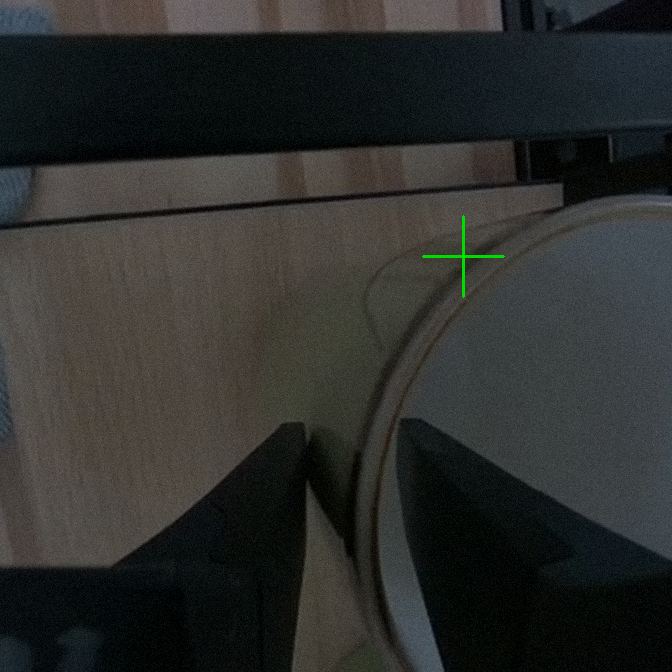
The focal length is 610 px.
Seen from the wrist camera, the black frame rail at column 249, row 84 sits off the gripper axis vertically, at 59 millimetres up.
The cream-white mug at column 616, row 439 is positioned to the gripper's right.
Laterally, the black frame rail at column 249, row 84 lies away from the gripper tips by 14 millimetres left.
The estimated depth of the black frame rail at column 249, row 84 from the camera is 58 millimetres.
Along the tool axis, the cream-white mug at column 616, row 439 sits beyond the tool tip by 32 millimetres.
